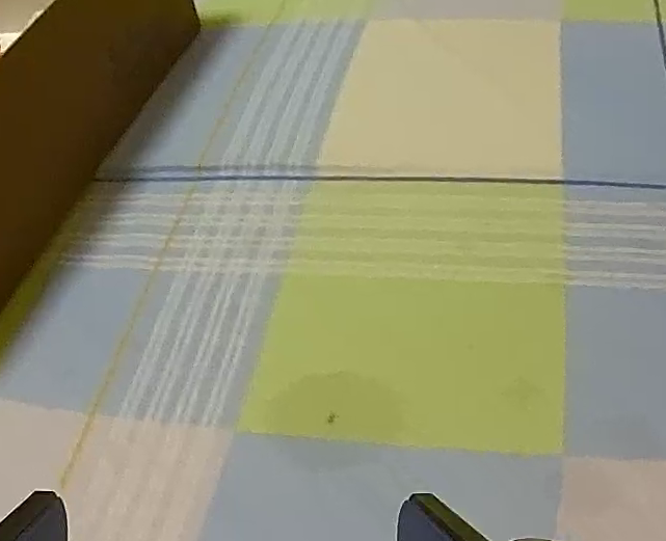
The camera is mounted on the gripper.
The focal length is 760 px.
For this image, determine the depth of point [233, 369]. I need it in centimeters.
37.2cm from the camera.

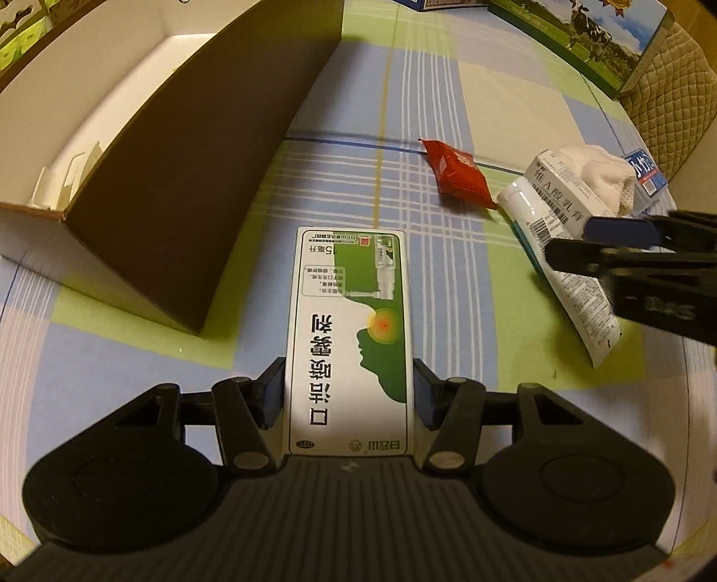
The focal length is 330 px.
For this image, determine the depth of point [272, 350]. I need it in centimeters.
16.8cm from the camera.

